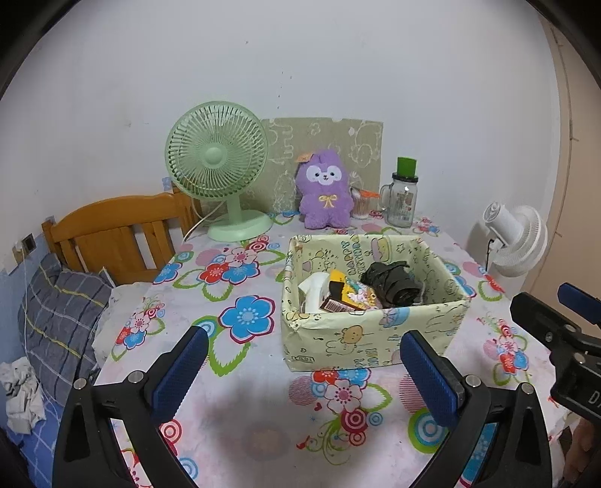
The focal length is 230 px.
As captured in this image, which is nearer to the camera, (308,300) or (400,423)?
(400,423)

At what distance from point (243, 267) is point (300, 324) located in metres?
0.275

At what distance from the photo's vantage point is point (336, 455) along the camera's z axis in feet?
0.518

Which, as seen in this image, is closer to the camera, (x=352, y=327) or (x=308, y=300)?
(x=352, y=327)

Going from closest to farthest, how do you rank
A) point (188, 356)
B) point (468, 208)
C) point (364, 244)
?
point (188, 356) → point (364, 244) → point (468, 208)

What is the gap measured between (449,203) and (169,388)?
0.884m

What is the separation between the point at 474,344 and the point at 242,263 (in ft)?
1.410

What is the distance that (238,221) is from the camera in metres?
0.565

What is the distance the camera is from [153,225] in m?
0.642

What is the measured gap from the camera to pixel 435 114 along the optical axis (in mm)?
527

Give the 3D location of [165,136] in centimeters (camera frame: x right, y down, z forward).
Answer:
(-41.0, -37.8, 52.5)

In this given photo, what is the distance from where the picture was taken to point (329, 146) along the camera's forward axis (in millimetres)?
594

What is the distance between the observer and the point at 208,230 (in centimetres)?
56.6

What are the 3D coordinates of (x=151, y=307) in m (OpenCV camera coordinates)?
(-0.260, 0.077, 0.332)

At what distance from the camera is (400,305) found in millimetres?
234

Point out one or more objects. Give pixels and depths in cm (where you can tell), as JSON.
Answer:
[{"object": "purple plush toy", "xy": [325, 199], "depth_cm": 54.3}, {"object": "white fan", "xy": [514, 240]}, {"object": "wooden headboard", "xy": [112, 225], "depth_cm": 62.1}, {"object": "pale yellow cartoon-print fabric box", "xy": [375, 338], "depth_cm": 20.3}, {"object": "plaid pillow", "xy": [60, 312]}, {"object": "green desk fan", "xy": [218, 165], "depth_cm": 39.4}]

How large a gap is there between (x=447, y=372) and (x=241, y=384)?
0.225 m

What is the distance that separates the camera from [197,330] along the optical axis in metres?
0.099
